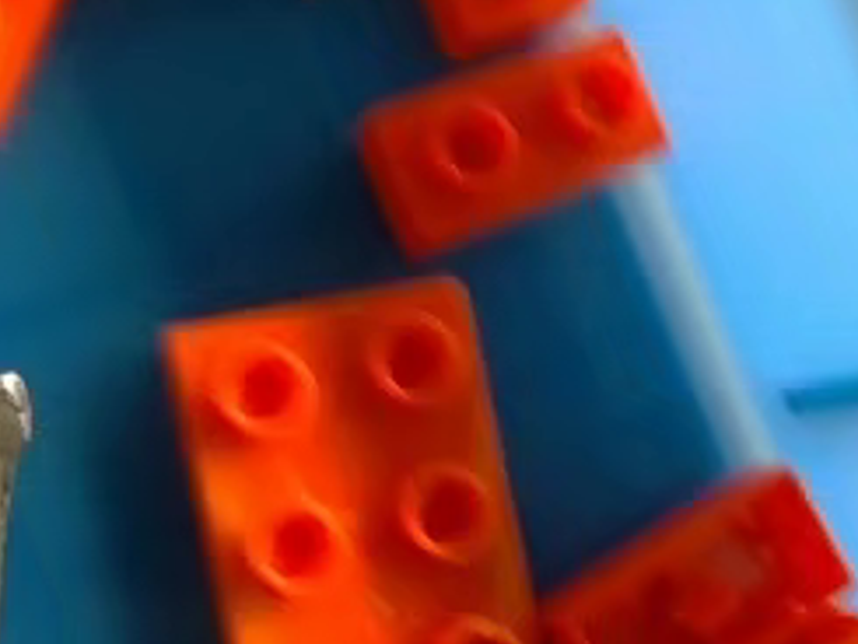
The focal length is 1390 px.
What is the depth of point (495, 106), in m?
0.145
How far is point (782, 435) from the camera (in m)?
0.153
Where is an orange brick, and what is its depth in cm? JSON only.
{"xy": [362, 540], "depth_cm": 13.6}
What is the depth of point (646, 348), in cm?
15.2
